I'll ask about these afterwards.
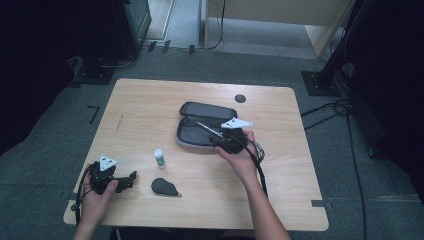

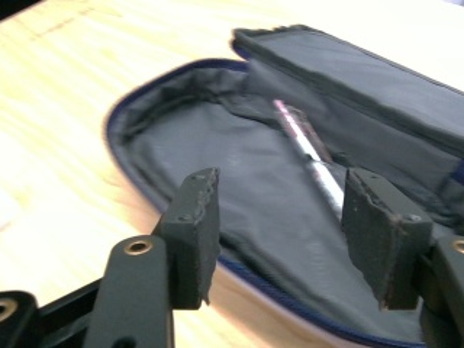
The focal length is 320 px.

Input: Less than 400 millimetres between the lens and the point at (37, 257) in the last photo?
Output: Yes
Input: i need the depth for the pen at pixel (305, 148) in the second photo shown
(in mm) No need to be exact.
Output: About 194 millimetres
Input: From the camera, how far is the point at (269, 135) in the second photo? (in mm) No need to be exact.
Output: About 220 millimetres
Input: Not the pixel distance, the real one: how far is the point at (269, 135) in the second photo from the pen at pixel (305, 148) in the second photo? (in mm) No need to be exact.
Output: About 35 millimetres
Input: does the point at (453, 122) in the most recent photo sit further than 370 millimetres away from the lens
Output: No
